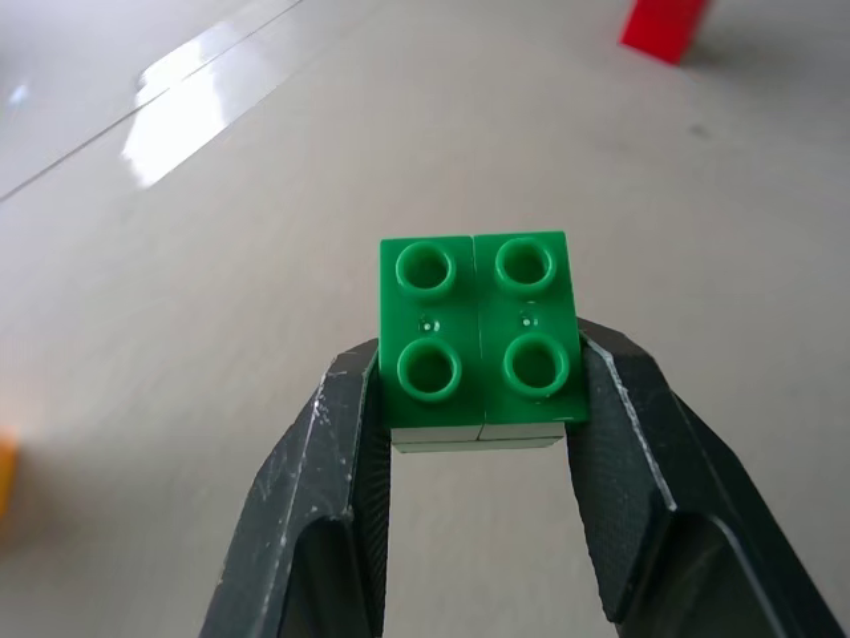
Does the green cube @ column 480, row 338 measure wider than 0.8 inches across?
Options: Yes | No

Yes

What depth would a depth sensor at the camera report for the green cube @ column 480, row 338?
Options: 3.4 inches | 6.0 inches | 1.9 inches

3.4 inches

